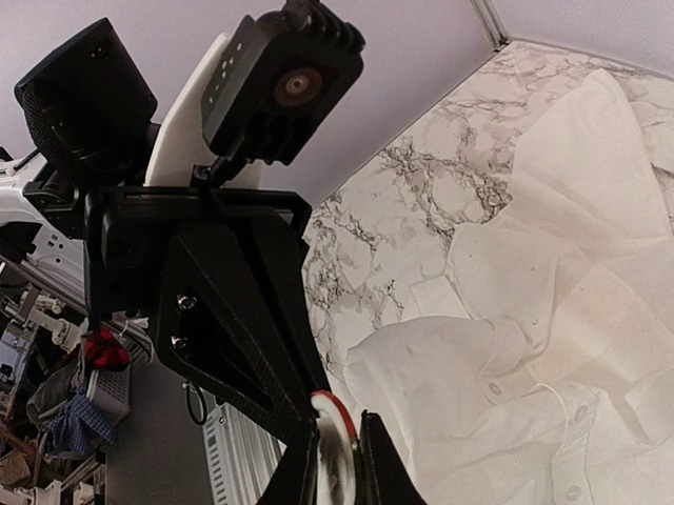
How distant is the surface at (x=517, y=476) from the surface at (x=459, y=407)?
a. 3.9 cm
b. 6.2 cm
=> b
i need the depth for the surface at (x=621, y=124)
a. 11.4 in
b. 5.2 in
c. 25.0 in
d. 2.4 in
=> a
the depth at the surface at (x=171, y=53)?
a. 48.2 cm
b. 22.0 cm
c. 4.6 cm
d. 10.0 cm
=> a
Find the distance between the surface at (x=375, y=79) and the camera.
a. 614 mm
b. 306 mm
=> a
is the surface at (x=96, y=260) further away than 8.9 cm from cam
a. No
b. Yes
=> b
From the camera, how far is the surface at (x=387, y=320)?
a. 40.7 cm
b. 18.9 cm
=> a
